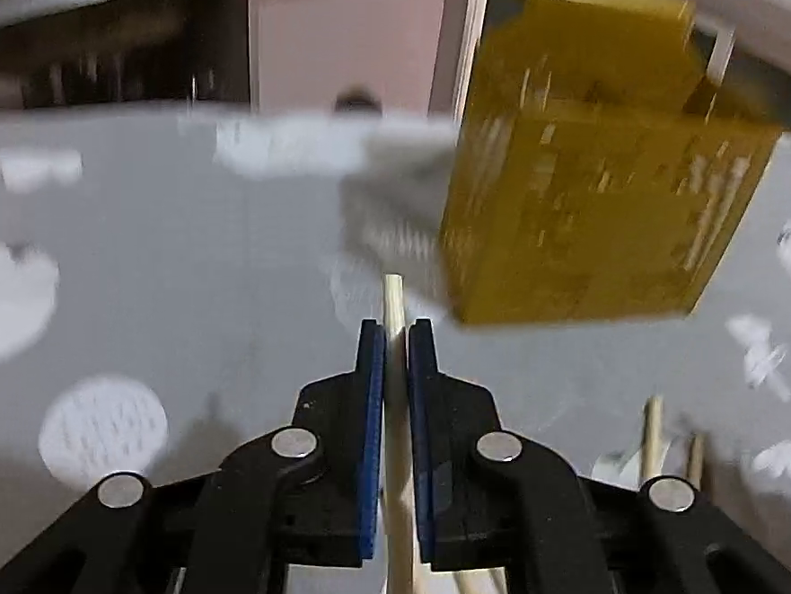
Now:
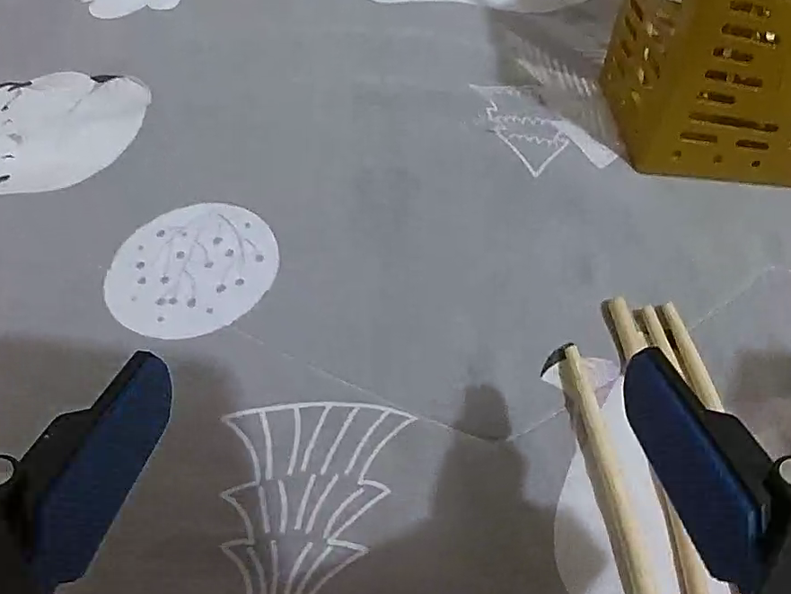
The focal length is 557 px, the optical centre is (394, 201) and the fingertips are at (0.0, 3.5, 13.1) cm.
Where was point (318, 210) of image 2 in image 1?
[194, 382]
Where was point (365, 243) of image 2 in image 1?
[230, 408]
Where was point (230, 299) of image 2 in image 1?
[133, 458]
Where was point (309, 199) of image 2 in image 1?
[187, 369]
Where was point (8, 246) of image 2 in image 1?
out of view
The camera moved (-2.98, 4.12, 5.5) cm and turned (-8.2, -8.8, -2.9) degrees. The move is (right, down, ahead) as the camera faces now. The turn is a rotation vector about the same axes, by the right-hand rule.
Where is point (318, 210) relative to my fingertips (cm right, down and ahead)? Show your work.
Same point in image 1: (194, 382)
Lens distortion: too large to triangulate
Estimated depth ~ 19.9 cm
Right of the camera = (x - centre x) * depth / focal length = (318 - 394) * 19.9 / 557 = -2.7 cm
Down from the camera = (y - centre y) * depth / focal length = (210 - 201) * 19.9 / 557 = 0.3 cm
Offset = (right, down, depth) - fingertips = (-2.7, 0.3, 19.9) - (0.0, 3.5, 13.1) = (-2.7, -3.2, 6.8) cm
Between the fingers? no
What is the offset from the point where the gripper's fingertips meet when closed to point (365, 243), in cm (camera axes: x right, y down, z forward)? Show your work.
Same point in image 1: (230, 408)
Lens distortion: too large to triangulate
Estimated depth ~ 19.1 cm
Right of the camera = (x - centre x) * depth / focal length = (365 - 394) * 19.1 / 557 = -1.0 cm
Down from the camera = (y - centre y) * depth / focal length = (243 - 201) * 19.1 / 557 = 1.4 cm
Offset = (right, down, depth) - fingertips = (-1.0, 1.4, 19.1) - (0.0, 3.5, 13.1) = (-1.0, -2.1, 6.0) cm
Between the fingers? no
